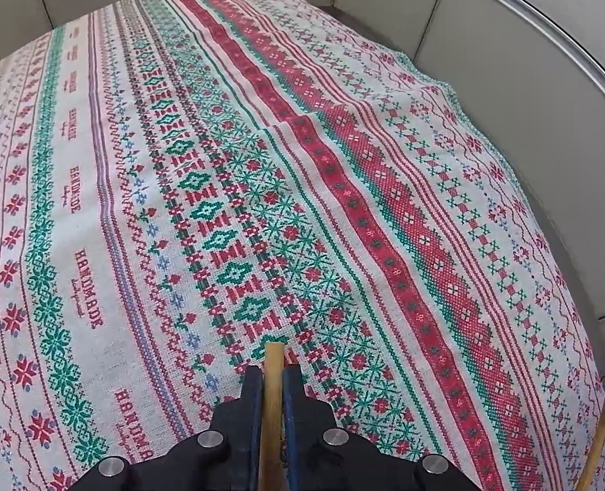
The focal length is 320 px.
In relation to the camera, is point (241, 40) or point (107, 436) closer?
point (107, 436)

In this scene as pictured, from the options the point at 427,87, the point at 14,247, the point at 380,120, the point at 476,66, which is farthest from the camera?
the point at 476,66

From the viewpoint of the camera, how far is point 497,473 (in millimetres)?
112

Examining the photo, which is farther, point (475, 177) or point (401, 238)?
point (475, 177)

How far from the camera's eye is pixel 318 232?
0.15 m

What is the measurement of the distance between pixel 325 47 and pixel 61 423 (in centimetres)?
31.7

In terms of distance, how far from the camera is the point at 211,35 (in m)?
0.24

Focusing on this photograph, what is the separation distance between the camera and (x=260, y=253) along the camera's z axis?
5.70 inches

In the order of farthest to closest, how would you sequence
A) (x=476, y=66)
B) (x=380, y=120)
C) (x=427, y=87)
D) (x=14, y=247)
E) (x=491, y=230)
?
(x=476, y=66), (x=427, y=87), (x=380, y=120), (x=491, y=230), (x=14, y=247)

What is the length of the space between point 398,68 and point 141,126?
21.5 centimetres

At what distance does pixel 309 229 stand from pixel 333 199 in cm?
2.3

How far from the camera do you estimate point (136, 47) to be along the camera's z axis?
0.742 ft

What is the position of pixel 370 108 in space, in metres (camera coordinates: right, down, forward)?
(0.046, -0.092, 0.196)

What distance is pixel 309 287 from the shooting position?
0.462 ft

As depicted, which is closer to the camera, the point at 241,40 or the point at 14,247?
the point at 14,247

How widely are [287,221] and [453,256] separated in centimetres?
9.1

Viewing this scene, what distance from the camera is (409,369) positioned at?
0.430 feet

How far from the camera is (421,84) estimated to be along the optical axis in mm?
238

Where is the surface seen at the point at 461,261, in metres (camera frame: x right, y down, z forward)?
(0.087, 0.006, 0.160)

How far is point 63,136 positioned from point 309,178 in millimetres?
174

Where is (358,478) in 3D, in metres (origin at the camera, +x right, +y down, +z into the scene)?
(0.014, 0.051, 0.057)

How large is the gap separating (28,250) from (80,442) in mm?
106

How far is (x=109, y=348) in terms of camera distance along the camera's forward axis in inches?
4.51
